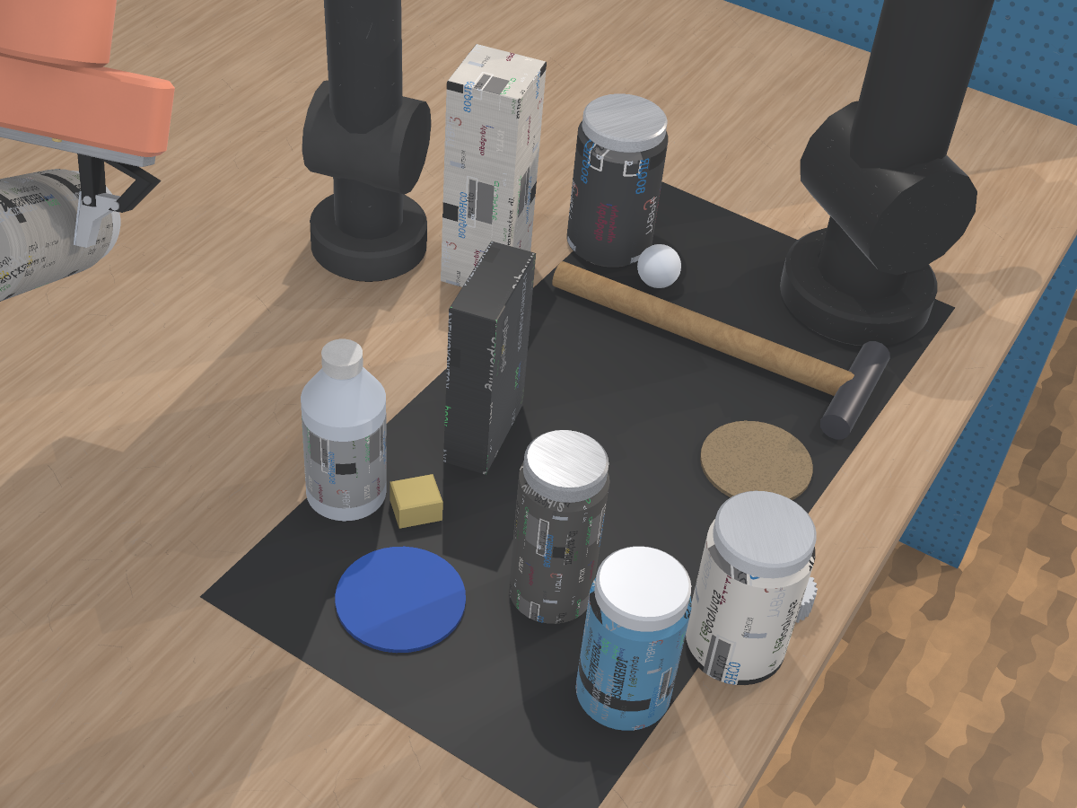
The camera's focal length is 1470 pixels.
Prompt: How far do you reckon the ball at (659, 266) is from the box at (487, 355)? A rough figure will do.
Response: 0.3 metres

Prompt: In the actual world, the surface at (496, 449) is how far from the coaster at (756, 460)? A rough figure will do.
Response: 0.2 metres

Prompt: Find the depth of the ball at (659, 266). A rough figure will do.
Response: 1.4 metres

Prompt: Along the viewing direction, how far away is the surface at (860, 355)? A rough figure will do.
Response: 1.3 metres

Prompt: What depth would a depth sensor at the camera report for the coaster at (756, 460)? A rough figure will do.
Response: 1.2 metres

